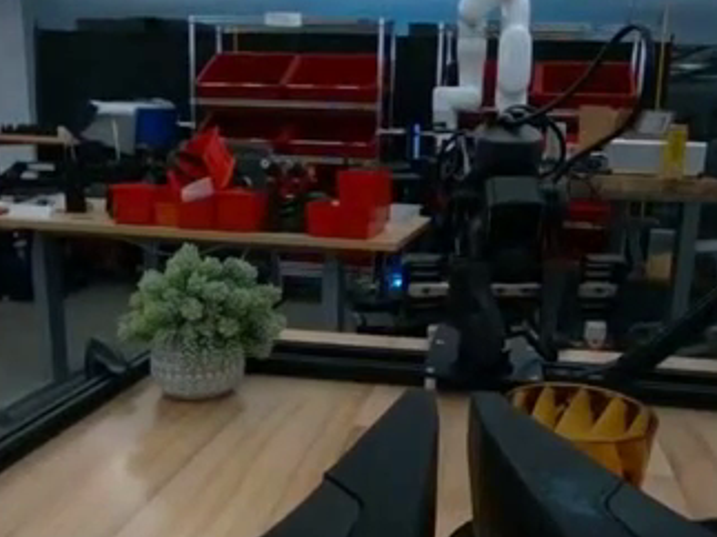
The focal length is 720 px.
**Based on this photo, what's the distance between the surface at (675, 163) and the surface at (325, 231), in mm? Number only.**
1172

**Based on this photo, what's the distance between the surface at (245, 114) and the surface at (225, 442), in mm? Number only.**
3655

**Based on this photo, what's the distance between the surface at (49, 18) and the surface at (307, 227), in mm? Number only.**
3887

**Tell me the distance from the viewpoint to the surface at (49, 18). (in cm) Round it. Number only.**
551

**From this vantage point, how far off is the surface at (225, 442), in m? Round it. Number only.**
0.63

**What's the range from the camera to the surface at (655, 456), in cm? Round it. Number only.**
61

